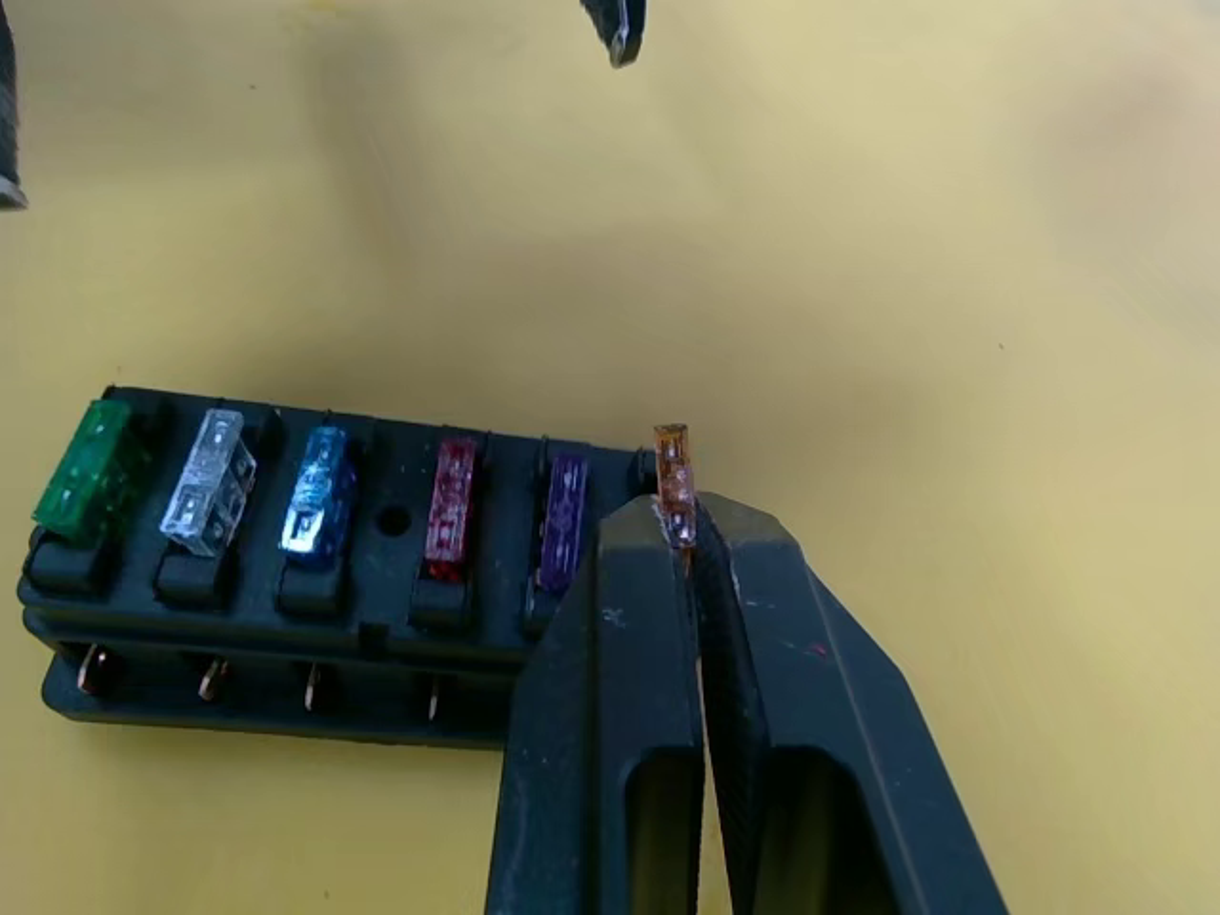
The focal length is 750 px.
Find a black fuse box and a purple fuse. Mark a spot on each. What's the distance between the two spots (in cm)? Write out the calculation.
Black fuse box: at (243, 639), depth ≈ 10.1 cm
Purple fuse: at (569, 467), depth ≈ 11.2 cm
Gap across the image ≈ 5.0 cm
Depth gap = 11.2 - 10.1 = 1.1 cm
Total distance = sqrt(gap across the image^2 + depth gap^2) = sqrt(5.0^2 + 1.1^2) = 5.1 cm
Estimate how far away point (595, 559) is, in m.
0.077
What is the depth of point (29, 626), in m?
0.098
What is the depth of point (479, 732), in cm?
11.2
